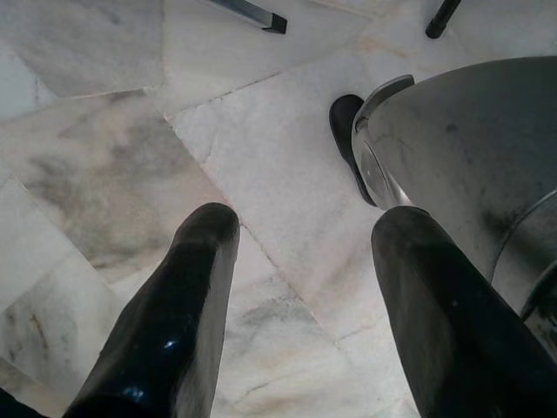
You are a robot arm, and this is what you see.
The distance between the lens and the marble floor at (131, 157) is 586 millimetres.
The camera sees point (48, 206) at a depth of 618 millimetres.
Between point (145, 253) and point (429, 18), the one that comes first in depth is point (429, 18).
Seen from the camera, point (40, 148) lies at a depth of 590 millimetres.
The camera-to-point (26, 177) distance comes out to 605 millimetres.
